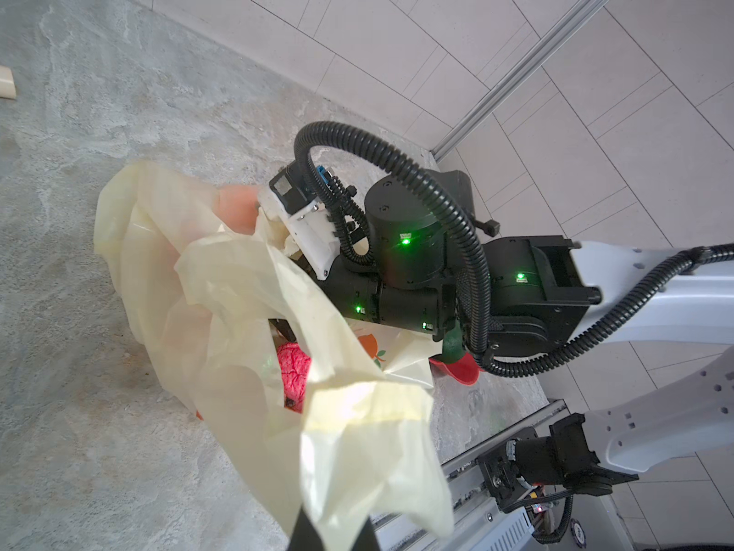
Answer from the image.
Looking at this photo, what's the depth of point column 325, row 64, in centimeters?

67.5

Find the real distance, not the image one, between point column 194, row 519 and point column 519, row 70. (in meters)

1.084

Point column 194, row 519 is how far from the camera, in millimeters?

224

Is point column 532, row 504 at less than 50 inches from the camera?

Yep

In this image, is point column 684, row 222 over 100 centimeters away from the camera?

Nope

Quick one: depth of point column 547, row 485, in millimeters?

521

